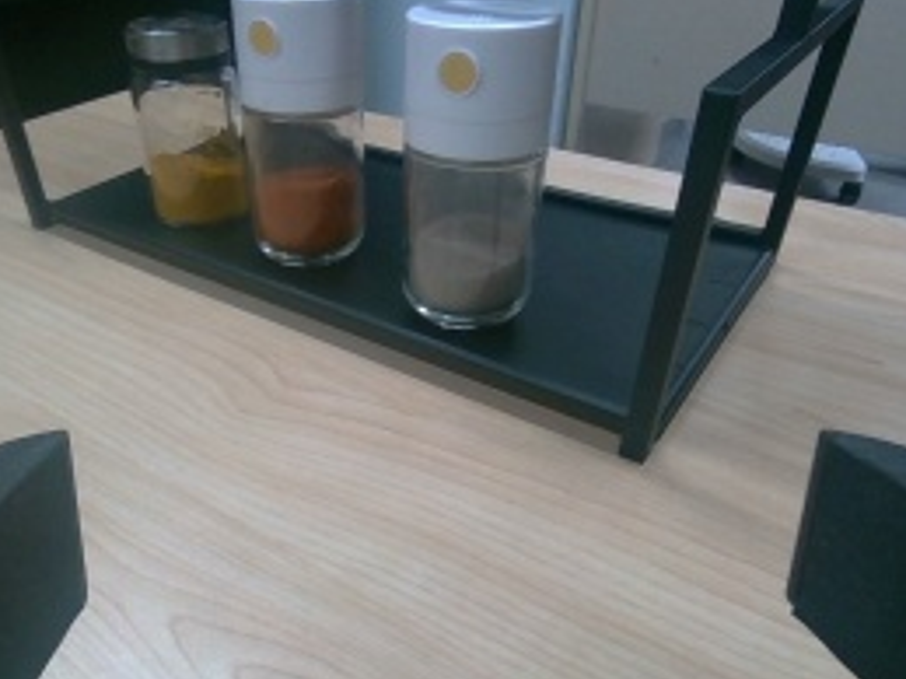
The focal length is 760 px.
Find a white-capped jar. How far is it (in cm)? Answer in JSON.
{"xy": [480, 43], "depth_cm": 29.0}
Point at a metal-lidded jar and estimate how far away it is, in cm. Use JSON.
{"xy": [176, 47], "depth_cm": 41.8}
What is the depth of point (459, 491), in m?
0.306
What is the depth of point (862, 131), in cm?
133.0
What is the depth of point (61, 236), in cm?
50.0
